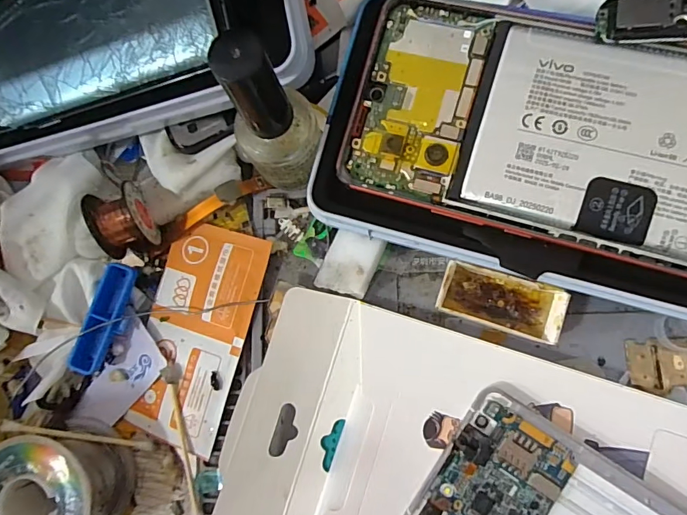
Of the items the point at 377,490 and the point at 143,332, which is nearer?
the point at 377,490

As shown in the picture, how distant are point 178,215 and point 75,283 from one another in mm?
58

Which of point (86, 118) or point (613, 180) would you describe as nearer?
point (613, 180)

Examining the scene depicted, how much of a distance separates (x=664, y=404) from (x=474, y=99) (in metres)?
0.137

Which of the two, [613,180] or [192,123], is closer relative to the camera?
[613,180]

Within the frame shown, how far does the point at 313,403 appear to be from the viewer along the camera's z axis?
0.582ft

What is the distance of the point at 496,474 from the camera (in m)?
0.156

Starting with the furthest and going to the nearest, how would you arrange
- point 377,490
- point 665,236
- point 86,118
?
point 86,118 → point 377,490 → point 665,236

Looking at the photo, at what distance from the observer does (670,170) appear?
0.139 m

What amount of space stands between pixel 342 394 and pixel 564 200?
4.49 inches

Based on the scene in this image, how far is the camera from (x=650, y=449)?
15.6 centimetres

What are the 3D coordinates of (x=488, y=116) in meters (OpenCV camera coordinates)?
(0.053, -0.051, 0.154)

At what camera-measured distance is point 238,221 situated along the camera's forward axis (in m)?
0.202

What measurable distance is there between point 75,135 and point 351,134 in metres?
0.125

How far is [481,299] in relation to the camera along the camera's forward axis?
0.174 metres

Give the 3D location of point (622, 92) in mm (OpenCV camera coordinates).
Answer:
(95, -56, 144)

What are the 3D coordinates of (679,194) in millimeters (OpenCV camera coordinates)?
(112, -21, 138)

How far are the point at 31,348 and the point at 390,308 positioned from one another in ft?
0.560

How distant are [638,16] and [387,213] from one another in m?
0.105

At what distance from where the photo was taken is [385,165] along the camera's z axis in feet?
0.533

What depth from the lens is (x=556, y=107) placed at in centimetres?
14.8

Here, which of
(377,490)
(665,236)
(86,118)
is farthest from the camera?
(86,118)

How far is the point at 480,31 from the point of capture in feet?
0.515
